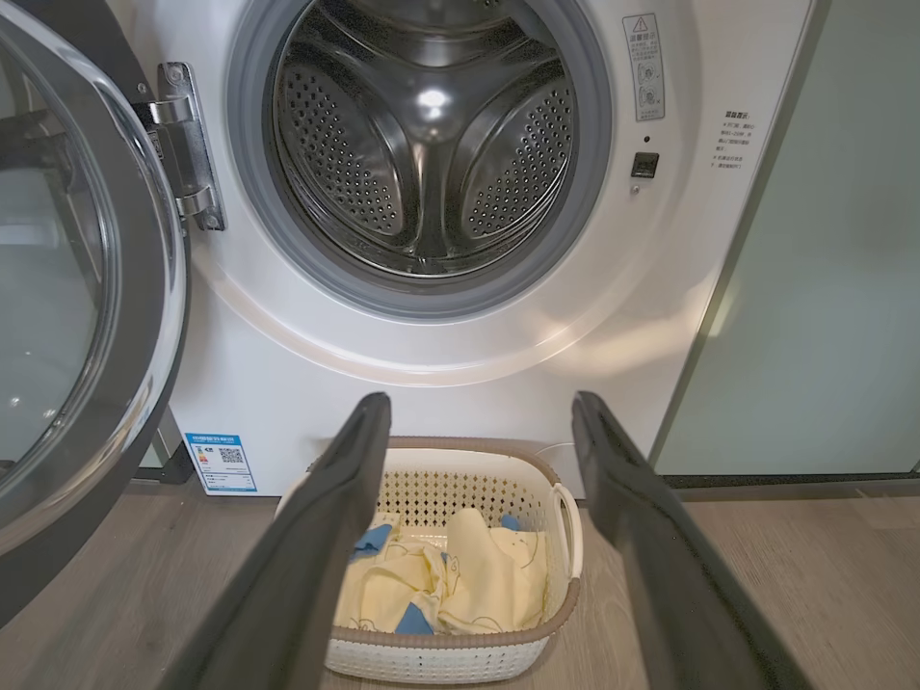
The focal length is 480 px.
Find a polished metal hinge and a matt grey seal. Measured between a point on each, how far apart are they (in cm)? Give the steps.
Polished metal hinge: at (191, 144), depth ≈ 39.4 cm
Matt grey seal: at (248, 194), depth ≈ 42.4 cm
Offset in the image plane ≈ 5.0 cm
Depth offset = 42.4 - 39.4 = 3.0 cm
Straight-line distance = sqrt(offset in the image plane^2 + depth offset^2) = sqrt(5.0^2 + 3.0^2) = 5.8 cm
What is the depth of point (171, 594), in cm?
56.3
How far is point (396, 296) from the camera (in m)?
0.498
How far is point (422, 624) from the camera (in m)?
0.478
